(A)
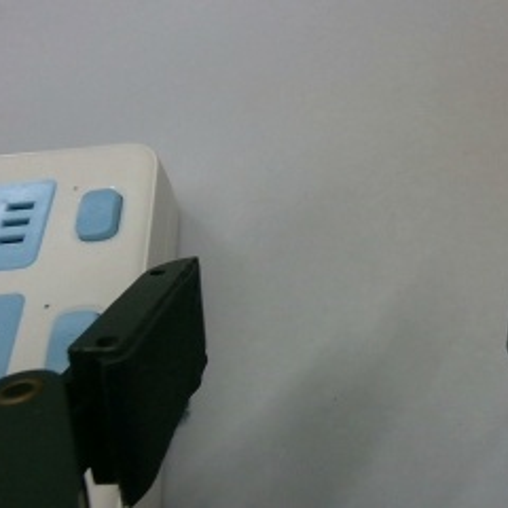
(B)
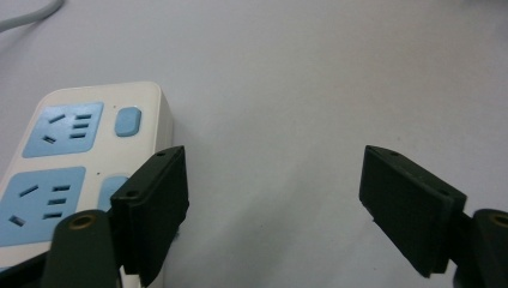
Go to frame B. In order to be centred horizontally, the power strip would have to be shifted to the right.
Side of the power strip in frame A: left.
